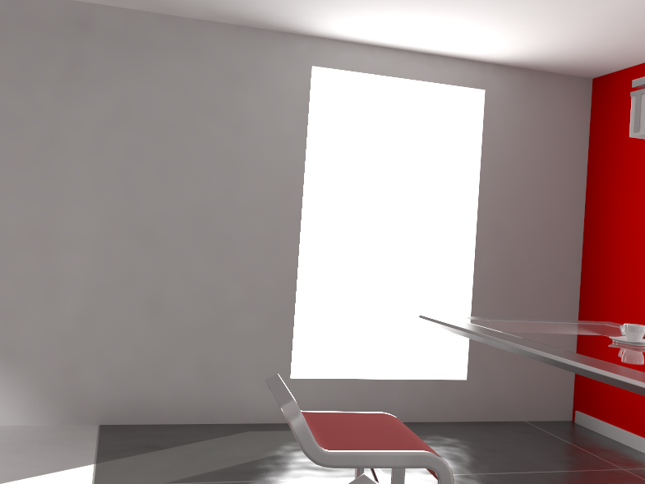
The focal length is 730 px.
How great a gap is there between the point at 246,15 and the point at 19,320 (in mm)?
2317

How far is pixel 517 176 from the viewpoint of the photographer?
17.5 feet

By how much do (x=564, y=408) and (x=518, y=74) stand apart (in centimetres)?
252

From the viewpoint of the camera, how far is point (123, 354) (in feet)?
15.1

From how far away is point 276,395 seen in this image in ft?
6.14

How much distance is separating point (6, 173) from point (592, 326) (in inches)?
136

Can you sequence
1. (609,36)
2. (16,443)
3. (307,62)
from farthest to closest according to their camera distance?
(307,62)
(609,36)
(16,443)

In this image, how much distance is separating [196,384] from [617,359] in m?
3.39

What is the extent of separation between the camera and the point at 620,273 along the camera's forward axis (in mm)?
5040

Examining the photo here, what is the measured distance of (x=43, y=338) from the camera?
448cm

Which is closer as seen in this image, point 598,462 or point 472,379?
point 598,462

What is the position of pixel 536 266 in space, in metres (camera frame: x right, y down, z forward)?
(1.59, 0.18, 5.38)

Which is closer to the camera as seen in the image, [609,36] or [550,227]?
[609,36]

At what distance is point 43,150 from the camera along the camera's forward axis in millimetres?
4454

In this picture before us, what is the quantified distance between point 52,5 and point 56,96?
0.56 metres

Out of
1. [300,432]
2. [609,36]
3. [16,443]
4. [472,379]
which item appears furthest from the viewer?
[472,379]

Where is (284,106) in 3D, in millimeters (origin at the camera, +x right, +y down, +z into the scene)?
(-252, -905, 4844)

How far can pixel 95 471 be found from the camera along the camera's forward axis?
3.73 meters

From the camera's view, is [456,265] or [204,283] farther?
[456,265]

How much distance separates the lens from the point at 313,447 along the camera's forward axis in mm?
1748

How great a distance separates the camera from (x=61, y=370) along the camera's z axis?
4516 mm

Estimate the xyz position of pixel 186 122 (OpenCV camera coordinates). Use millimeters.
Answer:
(-868, -764, 4675)

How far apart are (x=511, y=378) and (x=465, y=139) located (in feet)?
5.95
